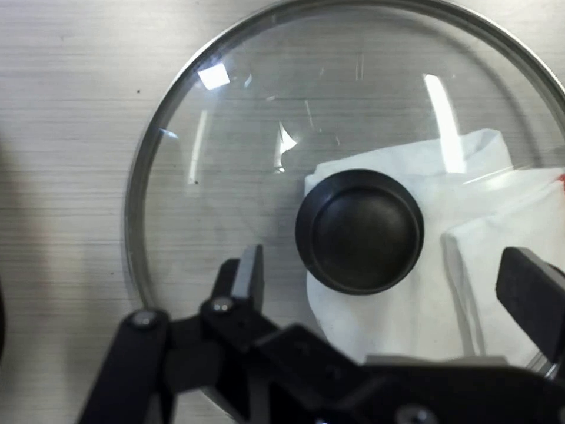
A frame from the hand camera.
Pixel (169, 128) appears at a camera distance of 24.6 cm.
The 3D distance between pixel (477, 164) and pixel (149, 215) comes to 18.3 cm.
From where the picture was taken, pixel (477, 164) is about 22.6 cm away.
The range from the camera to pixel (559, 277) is 12.9 cm.
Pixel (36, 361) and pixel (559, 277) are 27.5 cm apart.
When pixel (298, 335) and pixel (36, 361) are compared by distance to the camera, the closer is pixel (298, 335).
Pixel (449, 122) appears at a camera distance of 24.0 cm.
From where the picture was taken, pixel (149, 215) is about 25.1 cm away.
